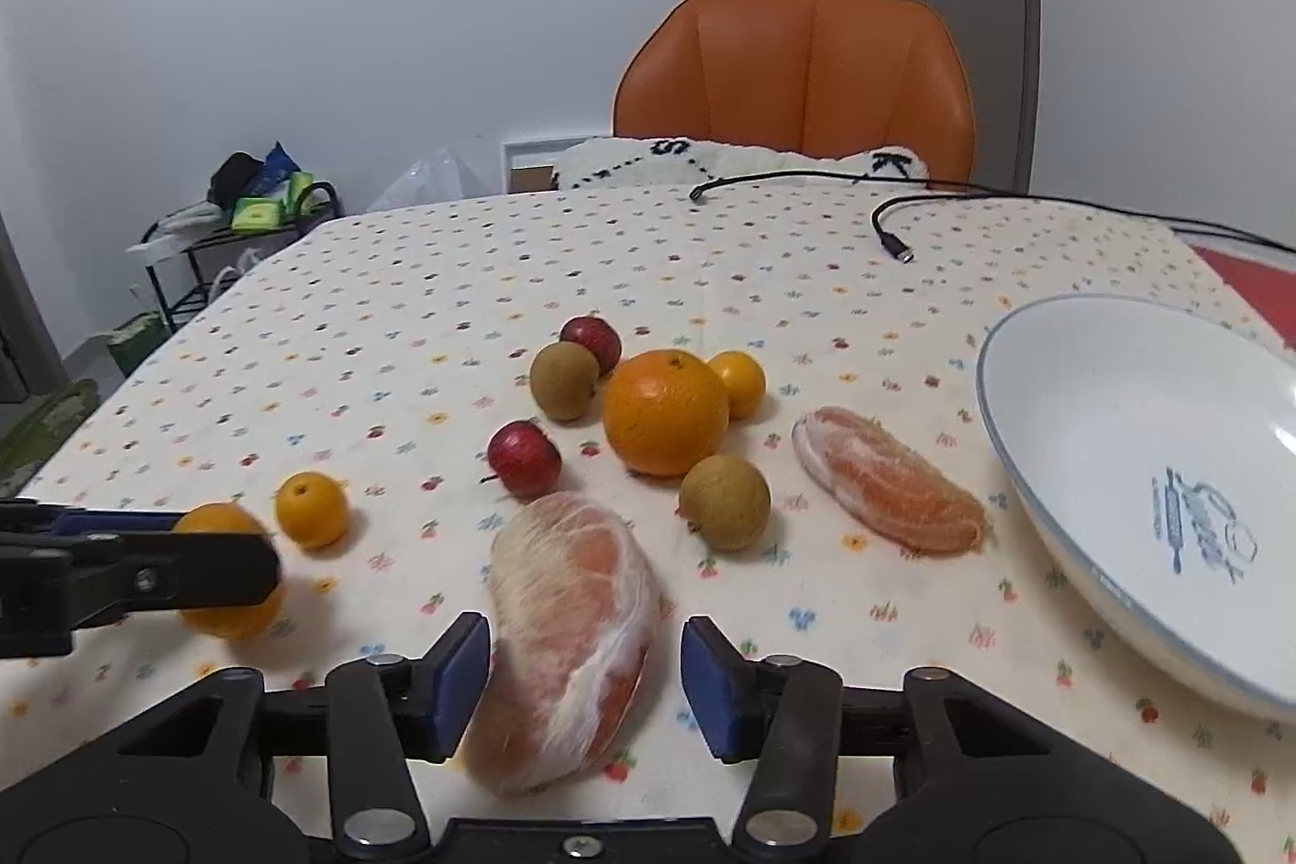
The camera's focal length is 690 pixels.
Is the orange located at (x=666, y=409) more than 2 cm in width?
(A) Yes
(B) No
A

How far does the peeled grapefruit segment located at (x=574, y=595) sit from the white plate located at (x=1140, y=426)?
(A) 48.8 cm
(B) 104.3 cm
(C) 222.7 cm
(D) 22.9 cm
D

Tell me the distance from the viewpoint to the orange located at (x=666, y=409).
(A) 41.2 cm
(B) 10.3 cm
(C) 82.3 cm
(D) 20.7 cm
D

